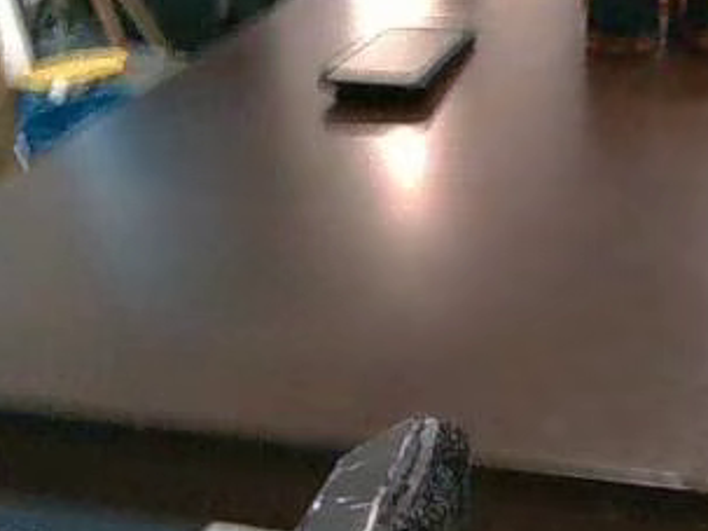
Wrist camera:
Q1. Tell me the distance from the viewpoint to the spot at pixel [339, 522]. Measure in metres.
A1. 0.086 m

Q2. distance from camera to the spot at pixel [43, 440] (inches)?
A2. 15.6 in

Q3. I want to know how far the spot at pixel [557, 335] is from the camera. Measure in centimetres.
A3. 38.8 cm

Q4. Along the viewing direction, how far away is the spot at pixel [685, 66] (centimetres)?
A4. 68.1 cm

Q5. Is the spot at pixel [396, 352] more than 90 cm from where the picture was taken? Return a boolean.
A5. False

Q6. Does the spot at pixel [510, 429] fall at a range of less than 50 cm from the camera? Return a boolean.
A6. True

